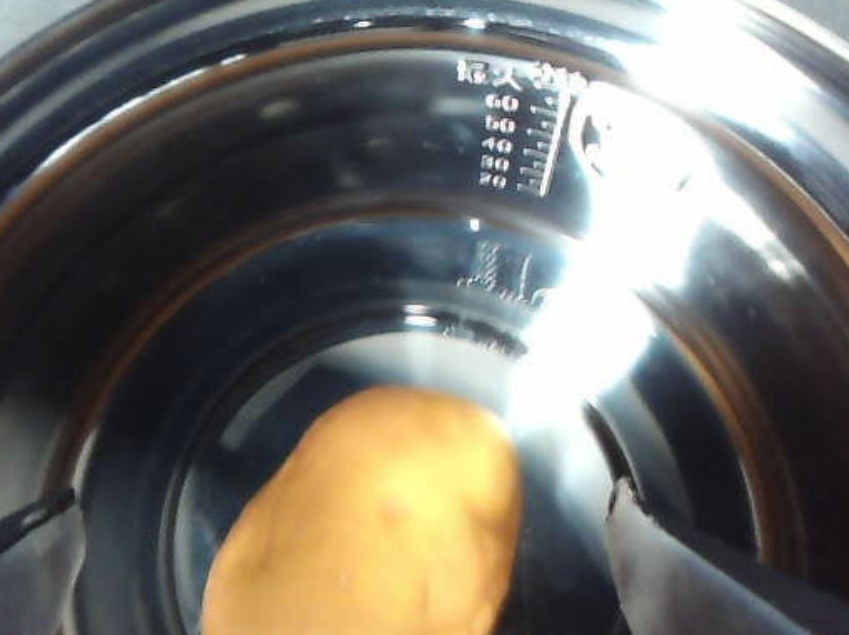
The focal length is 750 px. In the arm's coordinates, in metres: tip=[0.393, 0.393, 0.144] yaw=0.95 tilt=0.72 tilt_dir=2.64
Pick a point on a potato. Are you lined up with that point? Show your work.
Potato: pixel (367, 550)
Going straight down, the gripper lands at: (353, 520)
Offset right in the picture ≈ 0.003 m
Offset up in the picture ≈ -0.005 m
Picture right, in the arm's axes = (cos(yaw), sin(yaw)) = (cos(0.95), sin(0.95)) = (0.582, 0.813)
Picture up, in the arm's axes = (-sin(yaw), cos(yaw)) = (-0.813, 0.582)
Move = offset right × picture right + offset up × picture up = 0.003 × (0.582, 0.813) + (-0.005) × (-0.813, 0.582) = (0.006, 0.000) m
Target = tip + move = (0.393, 0.393) + (0.006, 0.000) = (0.399, 0.393) m
Distance to move = √(0.006² + 0.000²) = 0.006 m
Lined up (within 0.02 m)? 0.006 < 0.02, so yes
